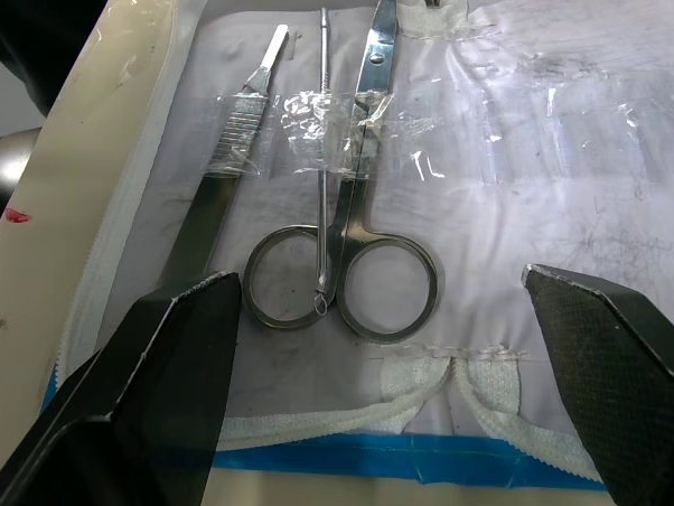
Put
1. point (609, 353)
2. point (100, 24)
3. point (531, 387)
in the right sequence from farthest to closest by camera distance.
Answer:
point (100, 24)
point (531, 387)
point (609, 353)

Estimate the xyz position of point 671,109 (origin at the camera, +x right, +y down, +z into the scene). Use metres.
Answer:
(0.093, -0.040, 0.121)

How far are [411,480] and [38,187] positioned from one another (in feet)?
0.442

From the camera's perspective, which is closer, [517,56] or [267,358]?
[267,358]

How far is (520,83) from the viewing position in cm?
13.1

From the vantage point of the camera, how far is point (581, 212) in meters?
0.113

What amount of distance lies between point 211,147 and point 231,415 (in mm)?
76

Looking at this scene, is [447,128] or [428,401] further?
[447,128]

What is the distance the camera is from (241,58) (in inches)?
5.82

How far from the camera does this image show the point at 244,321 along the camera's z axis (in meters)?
0.103

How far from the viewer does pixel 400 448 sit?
89mm

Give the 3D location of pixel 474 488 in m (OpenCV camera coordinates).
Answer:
(0.027, 0.047, 0.086)

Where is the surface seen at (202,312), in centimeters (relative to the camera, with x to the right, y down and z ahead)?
(-2.4, 1.1, 7.9)

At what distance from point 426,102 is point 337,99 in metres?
0.027

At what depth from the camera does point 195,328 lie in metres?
0.075

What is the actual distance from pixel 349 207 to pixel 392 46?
0.064 metres

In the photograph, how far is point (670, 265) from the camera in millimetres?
103

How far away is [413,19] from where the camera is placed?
5.87 inches

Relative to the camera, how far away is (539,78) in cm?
13.1

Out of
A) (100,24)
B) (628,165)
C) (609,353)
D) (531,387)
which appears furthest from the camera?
(100,24)

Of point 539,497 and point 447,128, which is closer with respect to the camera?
point 539,497

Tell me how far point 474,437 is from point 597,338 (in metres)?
0.031

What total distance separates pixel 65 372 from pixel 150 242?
0.120ft
